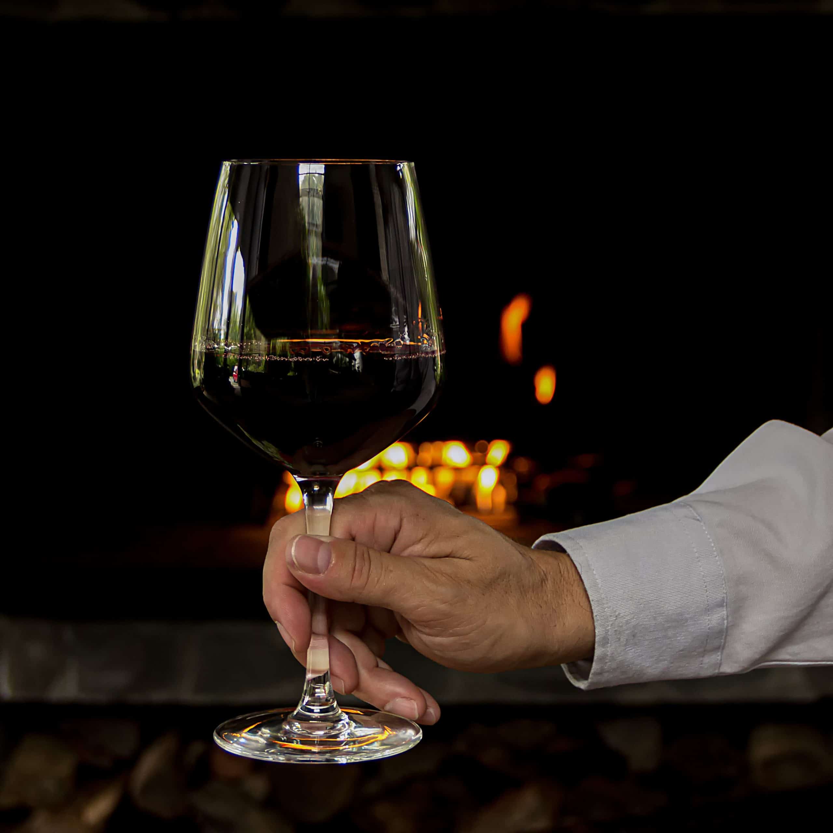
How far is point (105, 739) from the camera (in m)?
1.79
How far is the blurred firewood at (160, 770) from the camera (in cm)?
170.6
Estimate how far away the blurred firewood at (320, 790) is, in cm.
165.0
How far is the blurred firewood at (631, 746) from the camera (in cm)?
181.9
